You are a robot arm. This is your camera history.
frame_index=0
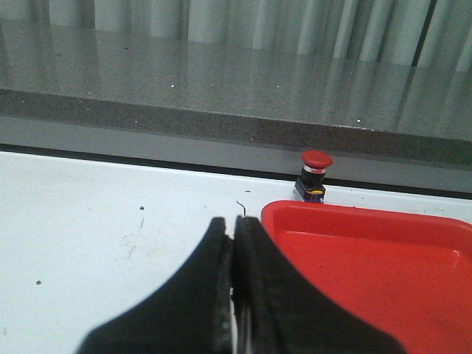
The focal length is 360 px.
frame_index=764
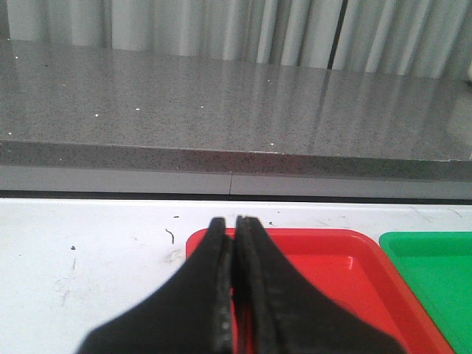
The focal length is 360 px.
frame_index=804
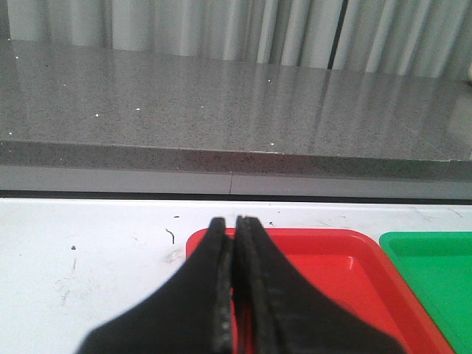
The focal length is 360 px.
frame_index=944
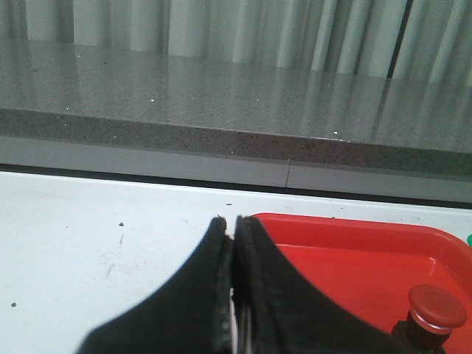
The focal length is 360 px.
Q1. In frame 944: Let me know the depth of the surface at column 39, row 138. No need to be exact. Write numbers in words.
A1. Fifty-two centimetres

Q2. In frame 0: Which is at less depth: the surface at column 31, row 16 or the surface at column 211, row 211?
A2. The surface at column 211, row 211

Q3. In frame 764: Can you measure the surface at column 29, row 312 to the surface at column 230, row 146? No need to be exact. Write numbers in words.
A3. Thirty-four centimetres

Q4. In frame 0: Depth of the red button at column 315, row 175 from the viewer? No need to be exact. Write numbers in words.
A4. Forty-five centimetres

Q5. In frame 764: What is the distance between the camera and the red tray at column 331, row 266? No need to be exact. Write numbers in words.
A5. Forty-nine centimetres

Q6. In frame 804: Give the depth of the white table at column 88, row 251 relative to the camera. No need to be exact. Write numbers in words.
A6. Forty-seven centimetres

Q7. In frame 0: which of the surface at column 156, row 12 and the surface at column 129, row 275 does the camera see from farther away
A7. The surface at column 156, row 12

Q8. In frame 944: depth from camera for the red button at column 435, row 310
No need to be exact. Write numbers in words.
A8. Twenty-five centimetres

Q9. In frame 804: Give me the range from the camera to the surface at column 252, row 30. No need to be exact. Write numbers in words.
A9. One hundred five centimetres

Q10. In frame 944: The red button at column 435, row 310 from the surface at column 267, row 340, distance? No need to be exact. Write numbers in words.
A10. Twenty-four centimetres

